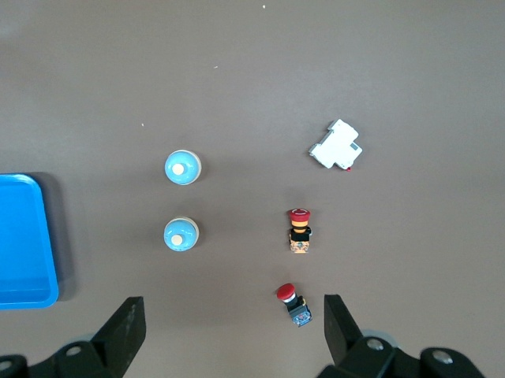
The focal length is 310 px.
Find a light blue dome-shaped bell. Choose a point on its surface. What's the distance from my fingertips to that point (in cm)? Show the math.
Where the fingertips would meet: pixel (234, 301), depth ≈ 16.4 cm
Light blue dome-shaped bell: pixel (181, 230), depth ≈ 54.9 cm
Ahead = object depth − fingertip depth = 54.9 − 16.4 = 38.5 cm
Right of the fingertips ≈ -11.9 cm
Down from the fingertips ≈ 1.3 cm
Distance = √(ahead² + right² + down²) = √(38.5² + (-11.9)² + 1.3²) = 40.3 cm
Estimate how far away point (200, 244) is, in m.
0.589
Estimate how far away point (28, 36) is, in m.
0.529
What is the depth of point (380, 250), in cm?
58.2
